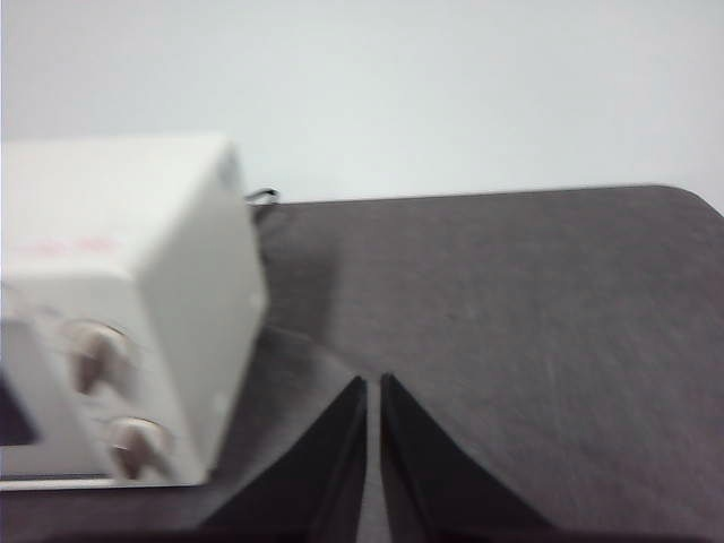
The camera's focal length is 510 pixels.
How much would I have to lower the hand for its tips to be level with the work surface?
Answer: The drop is 240mm.
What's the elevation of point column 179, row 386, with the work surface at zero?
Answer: Its height is 115mm.
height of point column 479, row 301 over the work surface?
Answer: Its height is 0mm.
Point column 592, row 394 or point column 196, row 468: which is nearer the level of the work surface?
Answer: Point column 592, row 394 is lower.
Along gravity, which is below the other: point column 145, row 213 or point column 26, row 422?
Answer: Point column 26, row 422 is lower.
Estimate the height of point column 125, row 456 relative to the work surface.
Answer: Its height is 82mm.
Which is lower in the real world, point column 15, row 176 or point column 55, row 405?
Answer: Point column 55, row 405 is lower.
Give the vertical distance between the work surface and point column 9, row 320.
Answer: Its height is 172mm.
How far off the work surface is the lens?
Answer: The camera is at 333mm.
